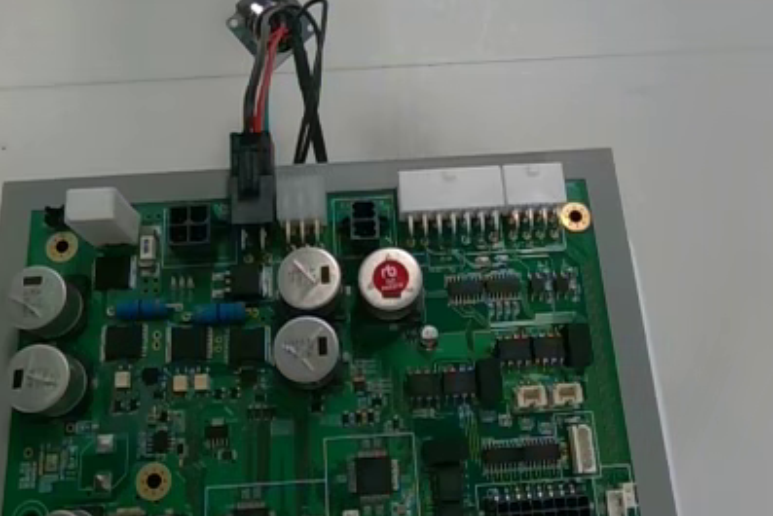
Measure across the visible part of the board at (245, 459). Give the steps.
Physical size ~ 17.4 cm
Endpoints: (7, 475), (625, 436)
Apparent size = sqrt((625 - 7)**2 + (475 - 436)**2) = 619 px
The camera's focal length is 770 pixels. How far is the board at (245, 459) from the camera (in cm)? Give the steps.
Distance = focal length * physical size / apparent size = 770 * 17.4 / 619 = 21.6 cm
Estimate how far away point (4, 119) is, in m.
0.407
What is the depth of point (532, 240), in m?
0.235
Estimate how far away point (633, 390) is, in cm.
21.9
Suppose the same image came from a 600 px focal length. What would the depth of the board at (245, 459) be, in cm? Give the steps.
Distance = focal length * physical size / apparent size = 600 * 17.4 / 619 = 16.9 cm
